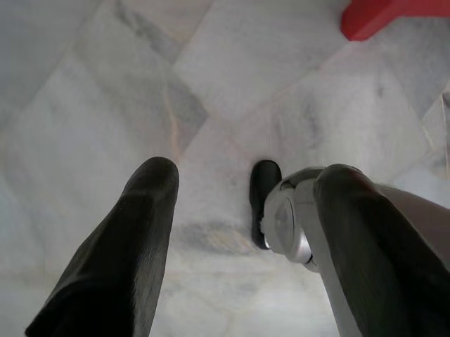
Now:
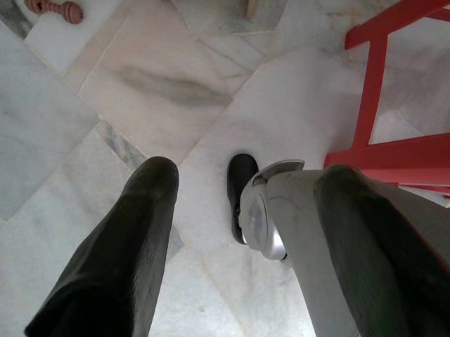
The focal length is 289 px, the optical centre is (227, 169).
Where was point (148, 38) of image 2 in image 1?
out of view
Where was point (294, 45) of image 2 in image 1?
out of view
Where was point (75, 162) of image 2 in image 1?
[86, 40]
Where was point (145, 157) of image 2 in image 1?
[158, 28]
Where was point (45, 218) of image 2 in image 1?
[62, 104]
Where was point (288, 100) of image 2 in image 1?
out of view
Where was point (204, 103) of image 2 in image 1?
out of view
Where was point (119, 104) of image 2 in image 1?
out of view
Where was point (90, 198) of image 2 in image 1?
[106, 77]
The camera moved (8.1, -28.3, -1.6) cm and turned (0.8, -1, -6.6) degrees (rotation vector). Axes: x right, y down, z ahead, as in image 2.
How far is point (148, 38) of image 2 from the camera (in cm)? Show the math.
Match in image 1: out of view, so can't triangulate
Depth ~ 62.0 cm
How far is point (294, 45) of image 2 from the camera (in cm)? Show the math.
Match in image 1: out of view, so can't triangulate
Depth ~ 63.0 cm
